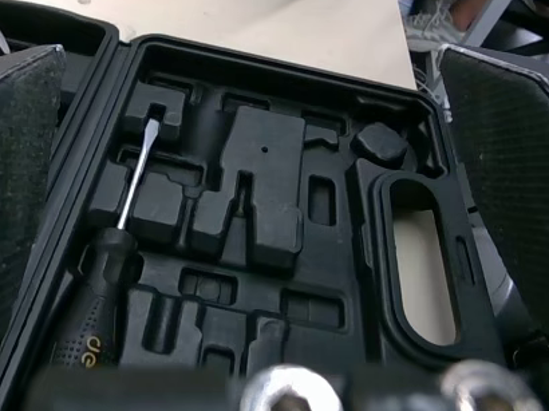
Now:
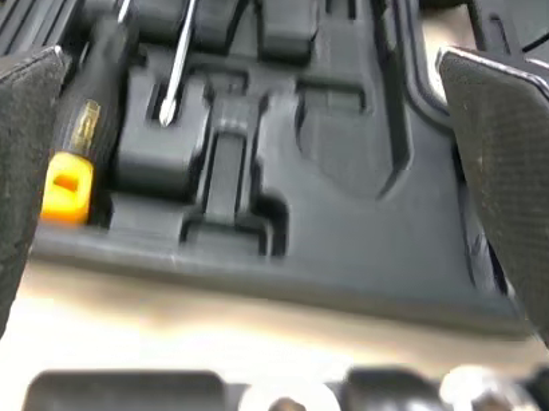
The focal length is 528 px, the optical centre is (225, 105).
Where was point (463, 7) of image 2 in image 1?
[431, 213]
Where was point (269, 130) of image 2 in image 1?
[257, 356]
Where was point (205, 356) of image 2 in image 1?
out of view
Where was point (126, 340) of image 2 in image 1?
out of view
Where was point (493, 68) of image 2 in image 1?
on the gripper
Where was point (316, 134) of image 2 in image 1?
[299, 353]
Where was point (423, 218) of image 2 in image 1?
out of view
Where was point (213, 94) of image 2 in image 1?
[204, 308]
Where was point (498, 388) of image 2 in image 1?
on the gripper
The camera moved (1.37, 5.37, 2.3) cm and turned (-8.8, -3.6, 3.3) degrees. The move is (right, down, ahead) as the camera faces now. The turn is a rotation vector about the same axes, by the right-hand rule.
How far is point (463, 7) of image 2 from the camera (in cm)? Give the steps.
In image 1: (431, 213)
Lens distortion: small
With the camera's turn undone = (431, 213) rotated by (8.8, 3.6, -3.3) degrees = (470, 119)
Parallax in y = 119 - 7 = 112 px
Pixels from centre = 119 - 105 = 14 px
Depth = (focal length * move down - pixels from centre * move ahead) / parallax = (528 * 5.37 - 14 * 2.3) / 112 = (2835.36 - 32.2) / 112 = 2803.16 / 112 = 25.0 cm
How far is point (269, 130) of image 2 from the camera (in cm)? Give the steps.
In image 1: (257, 356)
Lens distortion: small
With the camera's turn undone = (257, 356) rotated by (8.8, 3.6, -3.3) degrees = (299, 261)
Parallax in y = 261 - 130 = 131 px
Pixels from centre = 261 - 105 = 156 px
Depth = (focal length * move down - pixels from centre * move ahead) / parallax = (528 * 5.37 - 156 * 2.3) / 131 = (2835.36 - 358.8) / 131 = 2476.56 / 131 = 18.9 cm
